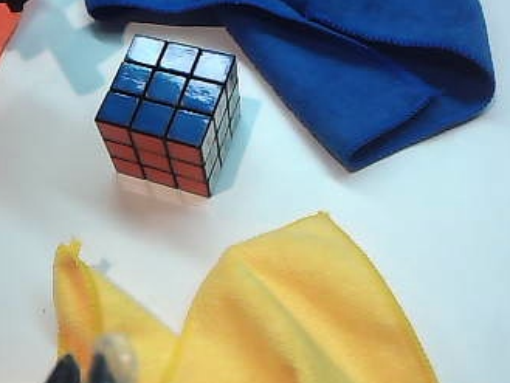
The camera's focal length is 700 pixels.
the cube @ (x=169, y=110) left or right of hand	Right.
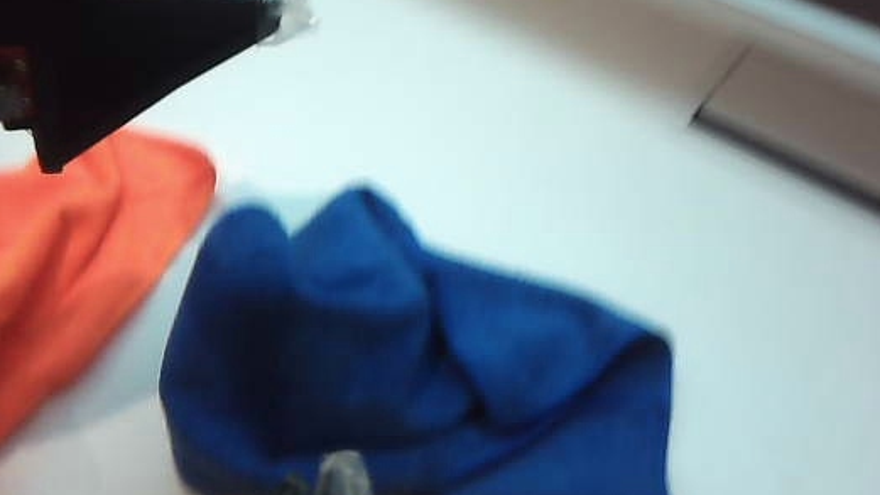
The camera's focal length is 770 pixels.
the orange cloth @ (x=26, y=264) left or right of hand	Left.
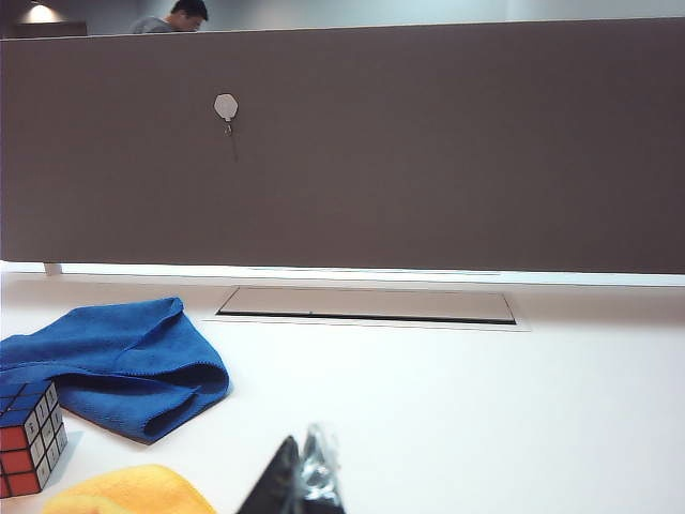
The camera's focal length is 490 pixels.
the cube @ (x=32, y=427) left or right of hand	Left.
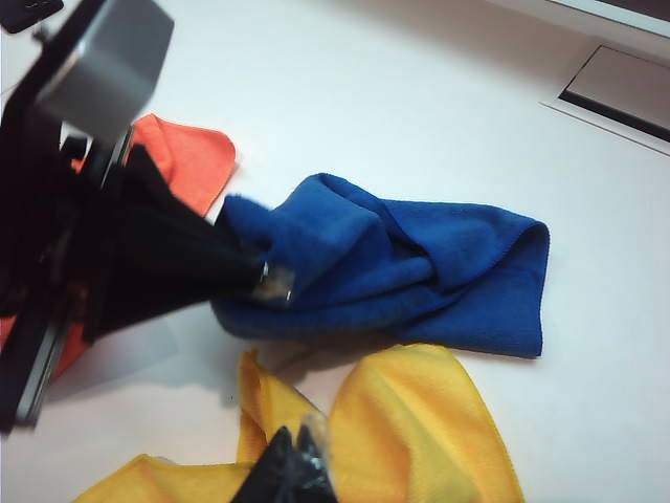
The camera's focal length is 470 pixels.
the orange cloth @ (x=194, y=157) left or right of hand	Left.
